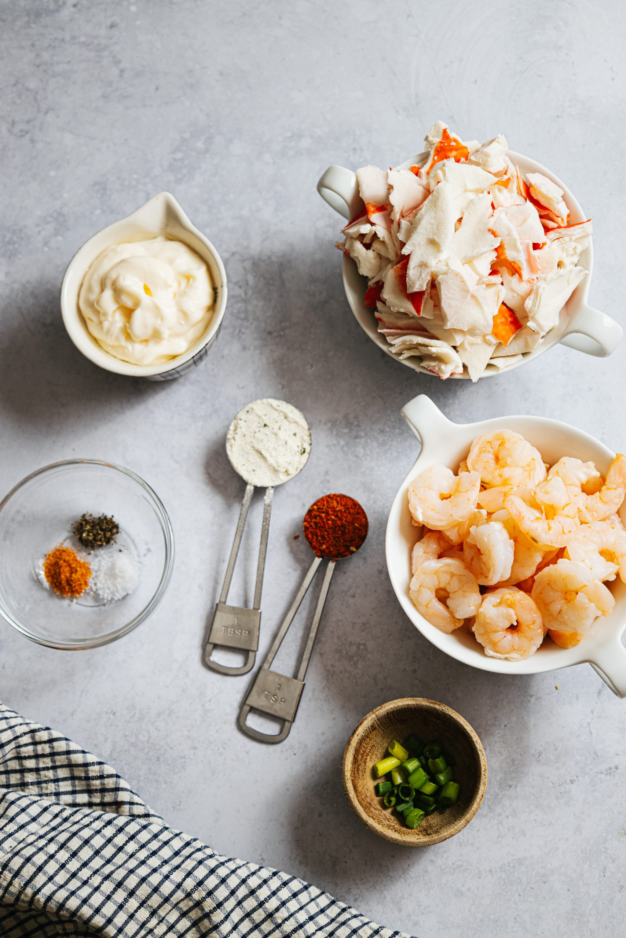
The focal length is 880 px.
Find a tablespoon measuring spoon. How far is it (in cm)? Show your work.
Location: (264, 467)
Endpoints: (225, 674), (276, 399)
Size in the image = √((276 - 225)² + (674 - 399)²) = 280 px
Physical size ≈ 13.6 cm
Depth = focal length × physical size / size in the image = 880 × 13.6 / 280 = 42.7 cm
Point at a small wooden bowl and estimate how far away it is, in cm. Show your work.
Location: (426, 731)
Endpoints: (385, 704), (445, 839)
Size in the image = √((445 - 385)² + (839 - 704)²) = 148 px
Physical size ≈ 6.7 cm
Depth = focal length × physical size / size in the image = 880 × 6.7 / 148 = 39.8 cm
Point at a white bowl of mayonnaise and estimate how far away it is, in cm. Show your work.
Location: (145, 294)
Endpoints: (121, 372), (175, 200)
Size in the image = √((175 - 121)² + (372 - 200)²) = 180 px
Physical size ≈ 8.4 cm
Depth = focal length × physical size / size in the image = 880 × 8.4 / 180 = 41.1 cm
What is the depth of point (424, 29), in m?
0.456
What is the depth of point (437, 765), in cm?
40.6
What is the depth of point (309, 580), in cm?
42.5
